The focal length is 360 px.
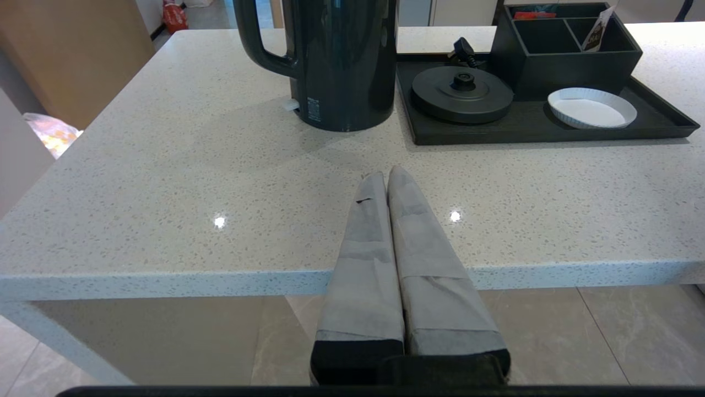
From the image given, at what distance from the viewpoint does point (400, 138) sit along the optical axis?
1.470 feet

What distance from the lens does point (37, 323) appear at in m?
0.366

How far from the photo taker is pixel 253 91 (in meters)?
0.534

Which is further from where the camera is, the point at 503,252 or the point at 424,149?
the point at 424,149

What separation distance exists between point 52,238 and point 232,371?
668 mm

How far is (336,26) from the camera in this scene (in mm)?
342

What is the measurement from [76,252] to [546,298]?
1.315 metres

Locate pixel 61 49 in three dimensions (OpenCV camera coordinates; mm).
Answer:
(-1017, -536, 1234)

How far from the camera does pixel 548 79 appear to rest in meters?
0.479

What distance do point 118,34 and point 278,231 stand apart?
1.767 meters

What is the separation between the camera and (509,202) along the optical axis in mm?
373

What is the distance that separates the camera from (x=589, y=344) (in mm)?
1103

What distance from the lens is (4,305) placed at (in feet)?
1.103

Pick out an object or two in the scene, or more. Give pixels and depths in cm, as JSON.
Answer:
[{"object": "kettle", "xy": [336, 60], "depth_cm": 36.5}]

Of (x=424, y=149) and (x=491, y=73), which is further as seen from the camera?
(x=491, y=73)

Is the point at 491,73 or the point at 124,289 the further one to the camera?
the point at 491,73

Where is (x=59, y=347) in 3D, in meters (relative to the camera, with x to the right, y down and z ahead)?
(-0.335, 0.166, 0.403)

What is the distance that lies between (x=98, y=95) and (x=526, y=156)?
161.3cm
